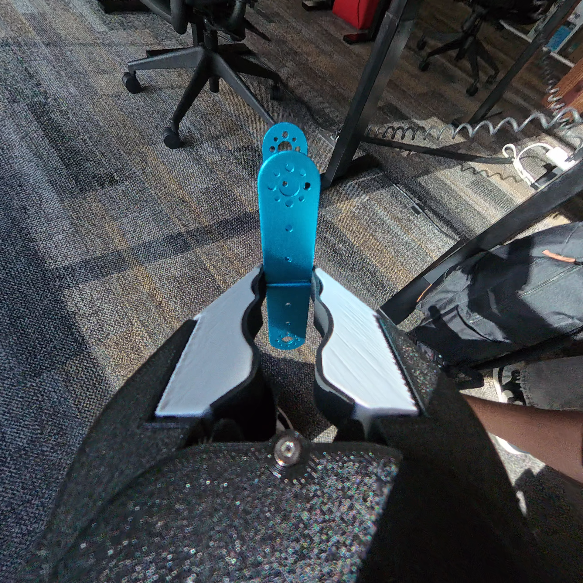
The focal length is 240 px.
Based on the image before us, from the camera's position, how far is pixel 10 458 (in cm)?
48.8

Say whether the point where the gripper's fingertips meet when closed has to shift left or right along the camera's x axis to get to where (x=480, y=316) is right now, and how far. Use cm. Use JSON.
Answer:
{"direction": "right", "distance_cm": 47.1}

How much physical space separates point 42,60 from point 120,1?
64.2cm

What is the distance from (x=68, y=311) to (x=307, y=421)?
67.5cm

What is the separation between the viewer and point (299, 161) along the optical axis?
102mm

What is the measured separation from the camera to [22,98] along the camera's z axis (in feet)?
3.015

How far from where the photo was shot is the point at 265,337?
2.341 ft

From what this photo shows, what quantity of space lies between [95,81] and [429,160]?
5.232 ft

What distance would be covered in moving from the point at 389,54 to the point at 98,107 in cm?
108.9

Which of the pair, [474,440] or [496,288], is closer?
[474,440]

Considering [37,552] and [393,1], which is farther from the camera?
[393,1]

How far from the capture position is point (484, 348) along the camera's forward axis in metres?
0.639

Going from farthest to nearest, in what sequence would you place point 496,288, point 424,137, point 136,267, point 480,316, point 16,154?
1. point 424,137
2. point 16,154
3. point 136,267
4. point 480,316
5. point 496,288

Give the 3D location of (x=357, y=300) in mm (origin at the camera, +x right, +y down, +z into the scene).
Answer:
(28, 4, 104)

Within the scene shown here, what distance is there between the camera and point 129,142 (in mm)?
927

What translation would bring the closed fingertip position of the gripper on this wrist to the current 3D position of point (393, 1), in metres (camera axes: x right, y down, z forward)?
(0.245, -0.685, 0.436)

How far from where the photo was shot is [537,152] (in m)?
1.562

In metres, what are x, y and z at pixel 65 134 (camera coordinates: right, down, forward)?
(-0.815, -0.565, 0.882)

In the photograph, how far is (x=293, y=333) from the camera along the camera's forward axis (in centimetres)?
15.3

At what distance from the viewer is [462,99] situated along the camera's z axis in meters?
1.718

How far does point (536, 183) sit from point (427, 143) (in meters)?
0.631

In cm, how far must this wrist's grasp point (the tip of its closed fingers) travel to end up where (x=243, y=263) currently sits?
66.5

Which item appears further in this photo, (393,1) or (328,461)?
(393,1)

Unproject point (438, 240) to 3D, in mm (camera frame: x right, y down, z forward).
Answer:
(618, -214, 1030)

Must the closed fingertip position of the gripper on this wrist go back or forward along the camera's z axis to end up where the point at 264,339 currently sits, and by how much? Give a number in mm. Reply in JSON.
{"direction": "forward", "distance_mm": 557}

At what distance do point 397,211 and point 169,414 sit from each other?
117.7 cm

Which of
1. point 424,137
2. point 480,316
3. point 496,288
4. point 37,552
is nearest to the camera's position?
point 37,552
